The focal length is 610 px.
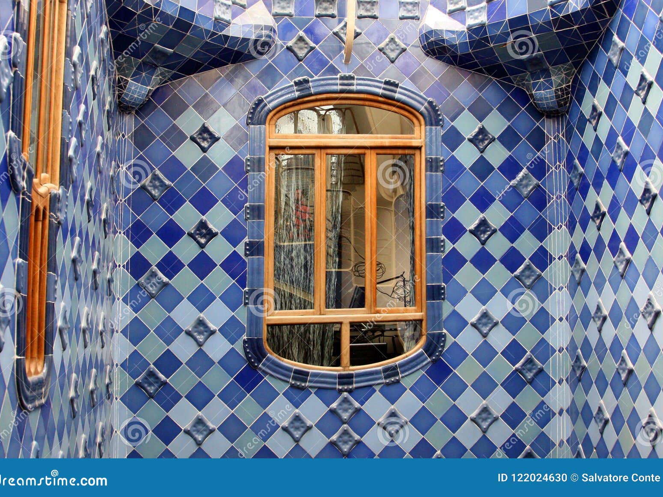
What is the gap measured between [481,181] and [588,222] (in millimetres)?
757

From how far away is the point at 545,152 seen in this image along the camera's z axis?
4322 millimetres

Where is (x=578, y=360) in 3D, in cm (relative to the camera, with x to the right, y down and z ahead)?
(164, 74, 408)

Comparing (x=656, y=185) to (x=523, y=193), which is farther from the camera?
(x=523, y=193)

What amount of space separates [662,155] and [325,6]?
2403 mm

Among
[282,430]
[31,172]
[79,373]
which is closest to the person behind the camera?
[31,172]

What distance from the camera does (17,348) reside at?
87.4 inches

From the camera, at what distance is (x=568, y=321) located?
425 centimetres

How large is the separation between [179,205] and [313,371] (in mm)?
1431

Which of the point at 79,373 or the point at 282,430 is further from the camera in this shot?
the point at 282,430

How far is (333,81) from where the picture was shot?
13.9ft

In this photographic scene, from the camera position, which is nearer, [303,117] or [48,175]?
[48,175]

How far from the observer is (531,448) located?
4185mm

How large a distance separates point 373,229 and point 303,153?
2.36 ft

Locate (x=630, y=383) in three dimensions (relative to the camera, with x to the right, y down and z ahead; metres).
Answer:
(1.65, 0.75, 3.41)

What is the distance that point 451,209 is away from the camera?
4265 mm

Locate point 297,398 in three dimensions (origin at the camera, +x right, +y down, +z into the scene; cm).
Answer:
(-22, 100, 410)

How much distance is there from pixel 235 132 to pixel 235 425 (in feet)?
6.45

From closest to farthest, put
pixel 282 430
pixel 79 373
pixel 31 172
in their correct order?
pixel 31 172 < pixel 79 373 < pixel 282 430

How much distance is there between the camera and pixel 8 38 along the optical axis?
2.07m

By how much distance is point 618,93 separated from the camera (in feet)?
11.7

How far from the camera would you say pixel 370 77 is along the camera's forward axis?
4.27 m
